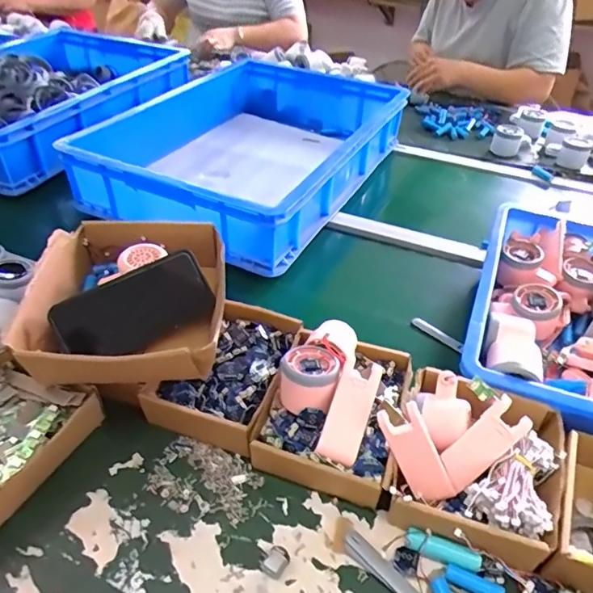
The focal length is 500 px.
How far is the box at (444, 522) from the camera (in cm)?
49.1
